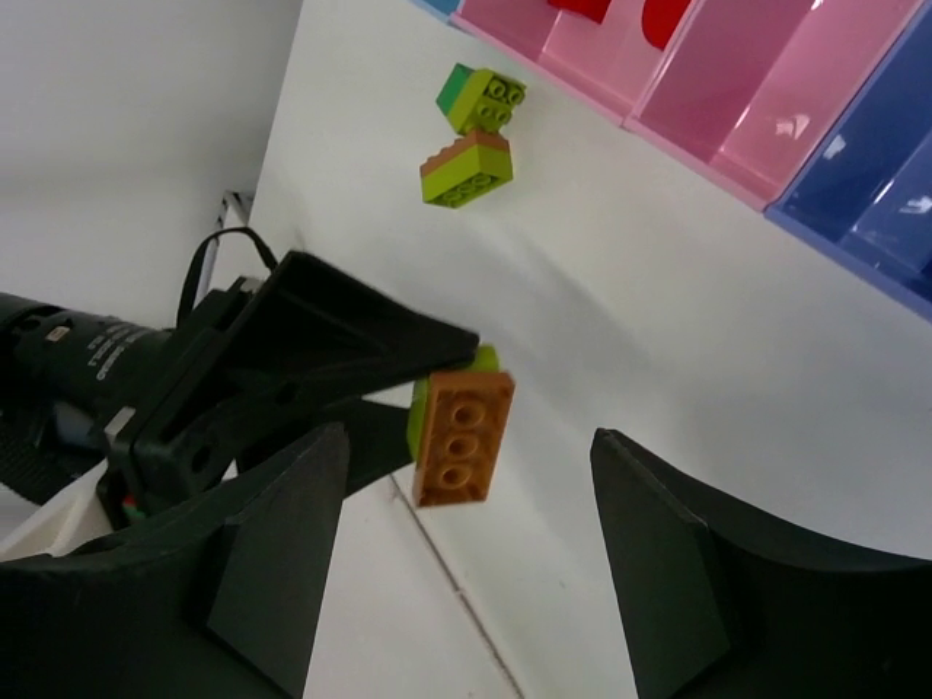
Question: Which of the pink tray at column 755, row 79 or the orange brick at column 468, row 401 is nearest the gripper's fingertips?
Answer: the orange brick

